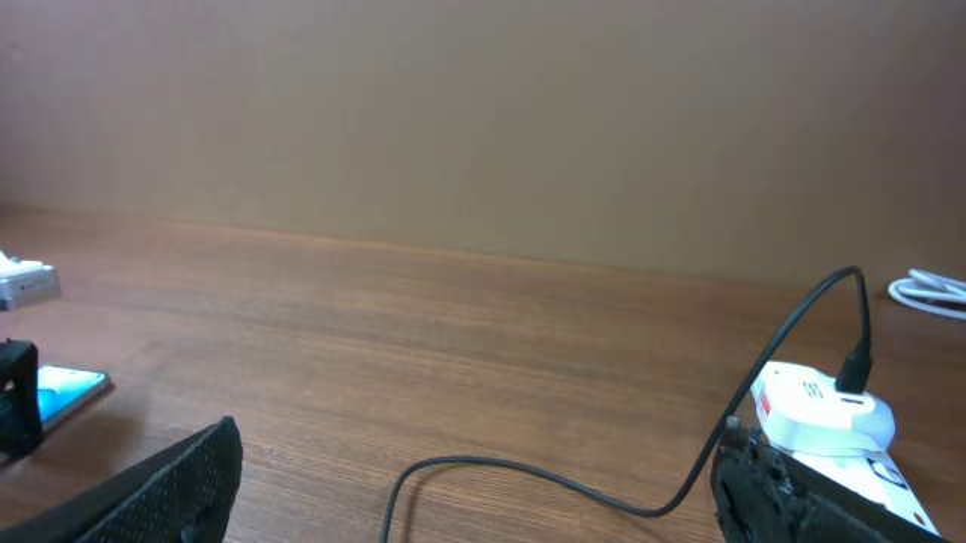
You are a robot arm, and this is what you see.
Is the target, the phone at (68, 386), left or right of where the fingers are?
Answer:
left
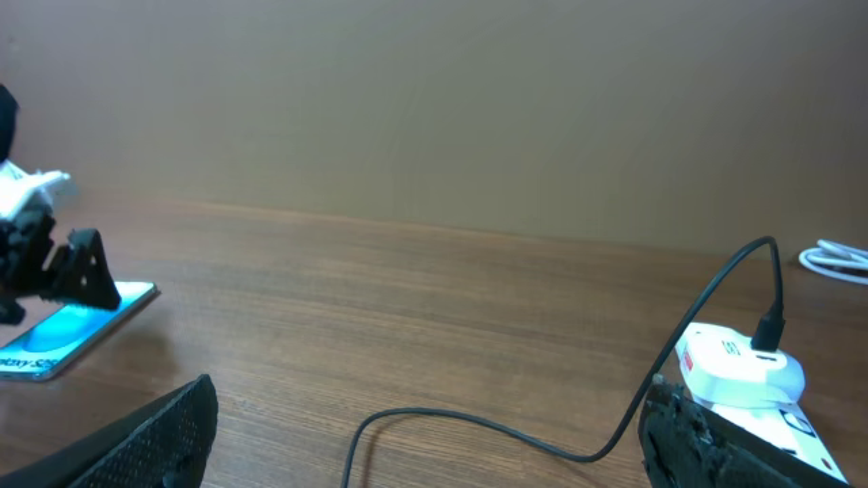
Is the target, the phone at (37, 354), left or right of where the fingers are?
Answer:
left
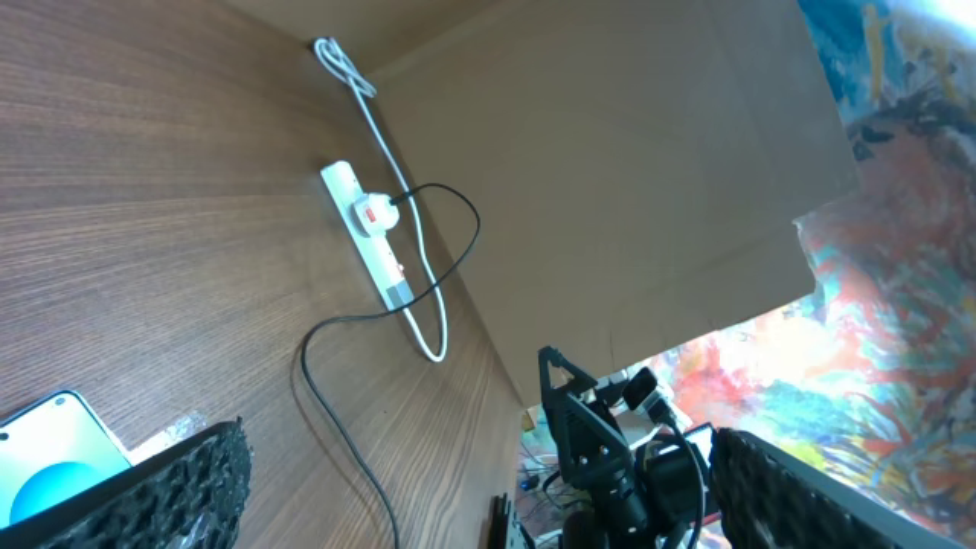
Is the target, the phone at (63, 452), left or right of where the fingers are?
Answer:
left
